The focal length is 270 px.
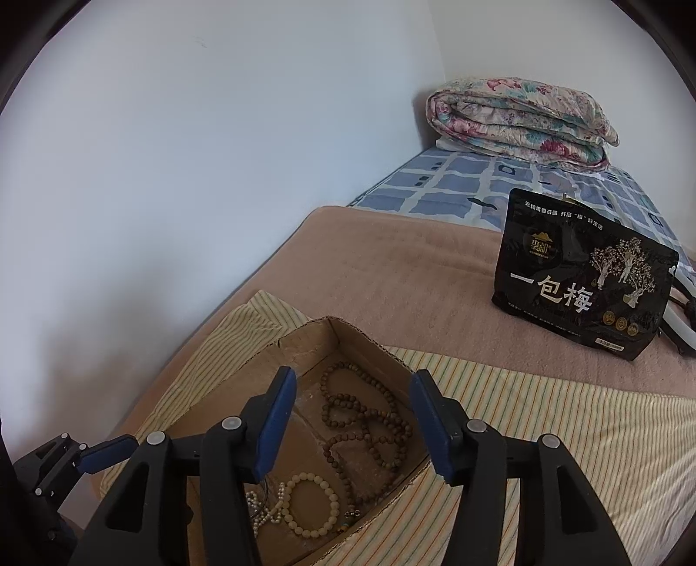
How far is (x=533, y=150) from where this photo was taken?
66.9cm

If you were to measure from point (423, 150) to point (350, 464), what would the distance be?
3.607 ft

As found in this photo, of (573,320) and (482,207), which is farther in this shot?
(482,207)

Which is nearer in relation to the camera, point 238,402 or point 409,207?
point 238,402

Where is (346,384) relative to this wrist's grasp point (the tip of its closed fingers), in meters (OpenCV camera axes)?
(-0.005, 0.048, 0.140)

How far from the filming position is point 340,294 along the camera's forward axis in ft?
1.247

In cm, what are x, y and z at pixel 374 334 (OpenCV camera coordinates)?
(2.9, 3.8, 32.1)

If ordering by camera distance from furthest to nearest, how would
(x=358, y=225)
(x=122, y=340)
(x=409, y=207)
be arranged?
(x=409, y=207), (x=358, y=225), (x=122, y=340)

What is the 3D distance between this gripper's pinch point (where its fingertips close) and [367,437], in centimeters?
12.9

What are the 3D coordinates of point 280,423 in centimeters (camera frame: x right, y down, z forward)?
(-2.5, 4.3, 8.7)

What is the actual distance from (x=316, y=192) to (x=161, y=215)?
0.341 meters

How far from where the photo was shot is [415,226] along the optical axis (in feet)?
1.513

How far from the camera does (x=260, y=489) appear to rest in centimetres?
20.1

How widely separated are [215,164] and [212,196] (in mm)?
53

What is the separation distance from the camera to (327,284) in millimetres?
403

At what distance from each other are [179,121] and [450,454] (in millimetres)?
461

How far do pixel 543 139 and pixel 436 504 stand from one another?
1.051m

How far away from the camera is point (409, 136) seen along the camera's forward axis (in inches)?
31.93

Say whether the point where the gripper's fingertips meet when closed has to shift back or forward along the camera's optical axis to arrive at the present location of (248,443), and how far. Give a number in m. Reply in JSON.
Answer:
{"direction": "back", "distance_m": 0.061}

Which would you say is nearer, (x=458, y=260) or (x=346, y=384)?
(x=346, y=384)

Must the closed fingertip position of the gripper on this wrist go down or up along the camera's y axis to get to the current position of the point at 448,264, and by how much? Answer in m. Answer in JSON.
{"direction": "up", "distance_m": 0.094}

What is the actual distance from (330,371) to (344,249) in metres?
0.244

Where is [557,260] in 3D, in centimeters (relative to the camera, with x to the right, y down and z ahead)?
(22.7, -4.7, 22.6)

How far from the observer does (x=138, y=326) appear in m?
0.314

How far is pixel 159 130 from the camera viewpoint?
0.245 meters

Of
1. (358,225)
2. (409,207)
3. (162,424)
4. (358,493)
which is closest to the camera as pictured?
(358,493)

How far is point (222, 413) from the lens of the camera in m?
0.235
